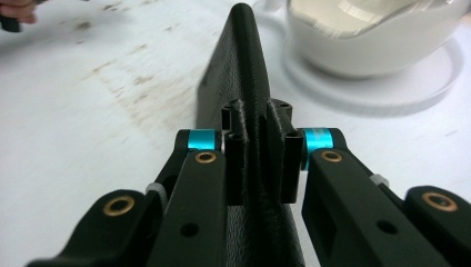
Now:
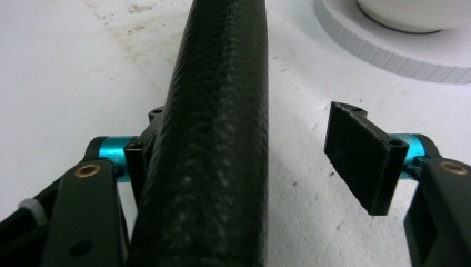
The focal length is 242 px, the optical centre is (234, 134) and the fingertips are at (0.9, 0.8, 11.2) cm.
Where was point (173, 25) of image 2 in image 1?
[168, 91]
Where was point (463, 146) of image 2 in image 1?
[399, 172]
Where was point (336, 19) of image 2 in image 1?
[295, 73]
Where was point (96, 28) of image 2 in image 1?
[110, 101]
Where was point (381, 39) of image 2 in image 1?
[329, 86]
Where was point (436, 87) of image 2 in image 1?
[377, 122]
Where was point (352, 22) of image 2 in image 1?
[307, 75]
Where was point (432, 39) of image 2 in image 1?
[368, 84]
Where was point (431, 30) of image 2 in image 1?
[364, 78]
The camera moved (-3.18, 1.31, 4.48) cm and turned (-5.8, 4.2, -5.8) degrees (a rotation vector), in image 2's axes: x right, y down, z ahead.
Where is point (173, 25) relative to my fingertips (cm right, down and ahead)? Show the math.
In image 1: (168, 91)
Lens distortion: small
Corrected for the turn = (168, 91) rotated by (5.8, -4.2, 5.8) degrees = (153, 56)
Parallax in y = 56 − 25 = 31 px
Pixels from centre = 56 − 134 = -78 px
Depth = (focal length × move down − pixels from centre × move ahead) / parallax = (242 × 1.31 − (-78) × 4.48) / 31 = (317.02 − (-349.44)) / 31 = 666.46 / 31 = 21.5 cm
Right of the camera = (x − centre x) × depth / focal length = (173 − 234) × 21.5 / 242 = -5.4 cm
Down from the camera = (y − centre y) × depth / focal length = (25 − 134) × 21.5 / 242 = -9.7 cm
From the fingertips = (right, down, depth) − fingertips = (-5.4, -9.7, 21.5) − (0.9, 0.8, 11.2) = (-6.3, -10.5, 10.3) cm
If I closed now, would that point be between the fingertips? no
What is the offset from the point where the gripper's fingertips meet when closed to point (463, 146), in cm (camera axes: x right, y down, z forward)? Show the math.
In image 1: (399, 172)
Lens distortion: small
Corrected for the turn = (399, 172) rotated by (5.8, -4.2, 5.8) degrees = (369, 161)
Parallax in x = 369 − 463 = -94 px
Pixels from centre = 369 − 234 = 135 px
Depth = (focal length × move right − pixels from centre × move ahead) / parallax = (242 × (-3.18) − 135 × 4.48) / (-94) = (-769.56 − 604.8) / (-94) = -1374.36 / (-94) = 14.6 cm
Right of the camera ≈ 14.0 cm
Down from the camera ≈ 0.7 cm
From the fingertips = (right, down, depth) − fingertips = (14.0, 0.7, 14.6) − (0.9, 0.8, 11.2) = (13.1, -0.1, 3.4) cm
If I closed now, would that point be between the fingertips? no
